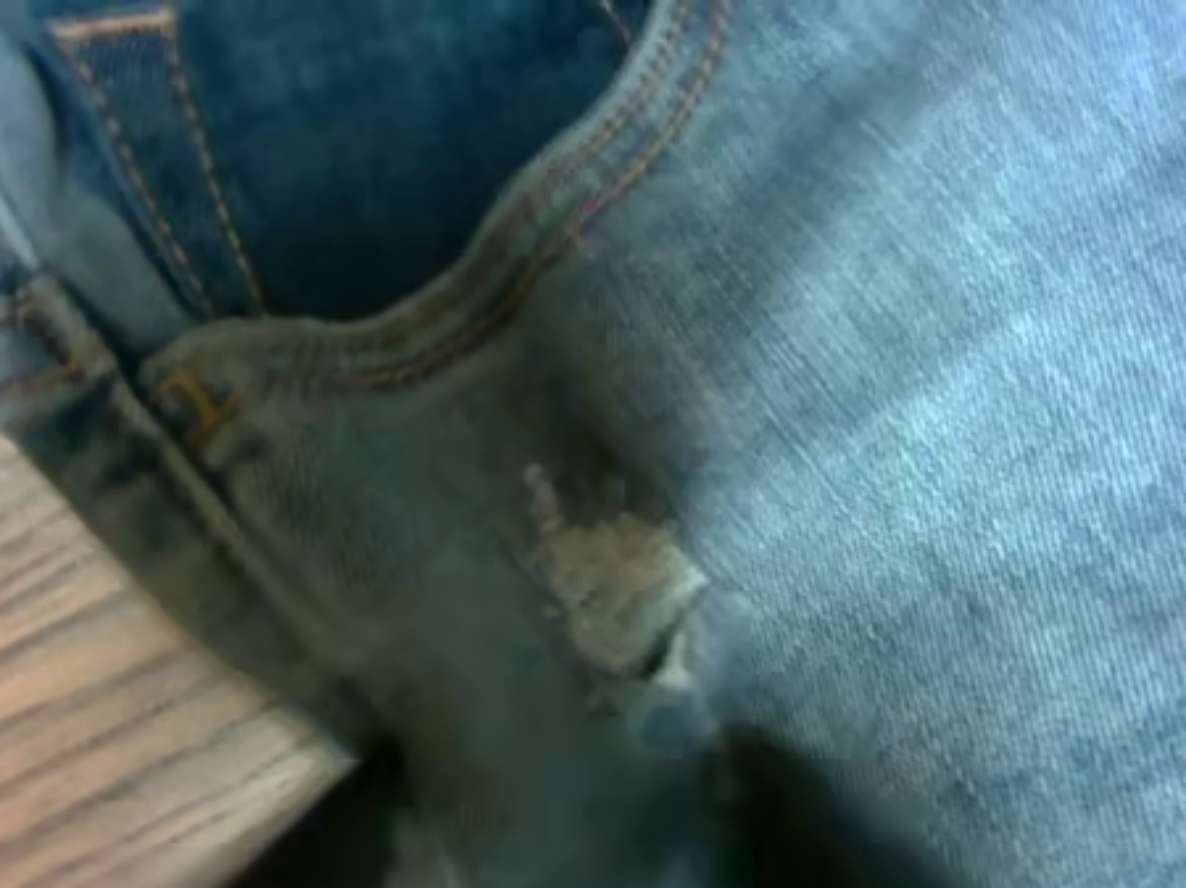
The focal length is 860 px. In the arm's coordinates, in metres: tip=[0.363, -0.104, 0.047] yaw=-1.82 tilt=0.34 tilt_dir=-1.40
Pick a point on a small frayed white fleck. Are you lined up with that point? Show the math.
Small frayed white fleck: at (610, 586)
Spot straight below the gripper: (545, 728)
Offset right in the picture ≈ 0.009 m
Offset up in the picture ≈ 0.017 m
Picture right, in the arm's axes = (cos(yaw), sin(yaw)) = (cos(-1.82), sin(-1.82)) = (-0.247, -0.969)
Picture up, in the arm's axes = (-sin(yaw), cos(yaw)) = (0.969, -0.247)
Move = offset right × picture right + offset up × picture up = 0.009 × (-0.247, -0.969) + 0.017 × (0.969, -0.247) = (0.014, -0.013) m
New position = tip + move = (0.363, -0.104) + (0.014, -0.013) = (0.377, -0.117) m
Length of the move = √(0.014² + (-0.013)²) = 0.019 m
Lined up (within 0.02 m)? 0.019 < 0.02, so yes
